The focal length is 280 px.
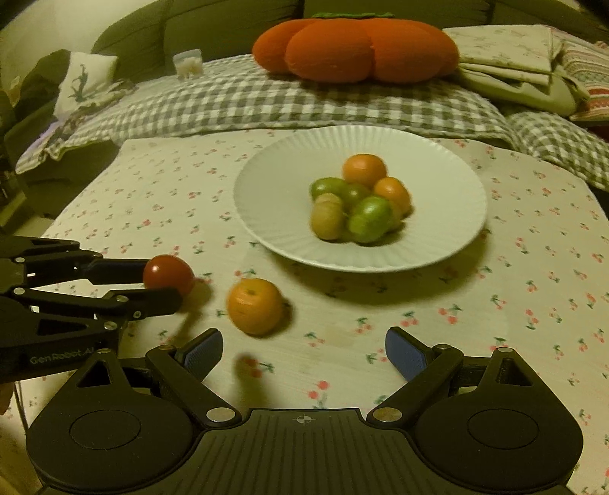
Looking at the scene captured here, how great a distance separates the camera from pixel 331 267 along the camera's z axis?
0.156 meters

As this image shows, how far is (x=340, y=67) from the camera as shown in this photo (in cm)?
31.7

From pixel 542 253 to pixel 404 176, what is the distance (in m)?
0.156

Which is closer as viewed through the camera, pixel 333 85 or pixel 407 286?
pixel 407 286

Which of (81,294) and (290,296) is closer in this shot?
(290,296)

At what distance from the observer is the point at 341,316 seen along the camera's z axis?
18.2cm

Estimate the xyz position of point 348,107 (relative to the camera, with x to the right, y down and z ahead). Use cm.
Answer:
(6.0, -21.7, 34.9)

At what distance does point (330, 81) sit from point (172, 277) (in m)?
0.343

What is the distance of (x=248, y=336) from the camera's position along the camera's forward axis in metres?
0.179

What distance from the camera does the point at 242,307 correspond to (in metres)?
0.168

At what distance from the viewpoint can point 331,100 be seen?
35.8 cm

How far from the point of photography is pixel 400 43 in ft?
0.941

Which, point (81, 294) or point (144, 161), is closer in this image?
point (81, 294)

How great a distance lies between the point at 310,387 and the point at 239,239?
5.41 inches

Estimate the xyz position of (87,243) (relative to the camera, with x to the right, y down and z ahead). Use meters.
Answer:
(-0.264, -0.024, 0.270)

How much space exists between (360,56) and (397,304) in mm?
329

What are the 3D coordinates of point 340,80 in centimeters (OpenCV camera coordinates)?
(5.0, -26.0, 34.1)

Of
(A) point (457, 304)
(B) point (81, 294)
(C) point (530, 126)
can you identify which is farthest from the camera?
(C) point (530, 126)

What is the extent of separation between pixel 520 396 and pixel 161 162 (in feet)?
1.532

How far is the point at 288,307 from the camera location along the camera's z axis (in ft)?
0.629

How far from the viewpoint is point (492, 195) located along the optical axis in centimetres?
25.3

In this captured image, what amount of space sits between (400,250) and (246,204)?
0.388 feet

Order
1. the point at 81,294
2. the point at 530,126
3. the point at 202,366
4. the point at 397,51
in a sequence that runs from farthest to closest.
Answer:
1. the point at 530,126
2. the point at 397,51
3. the point at 81,294
4. the point at 202,366
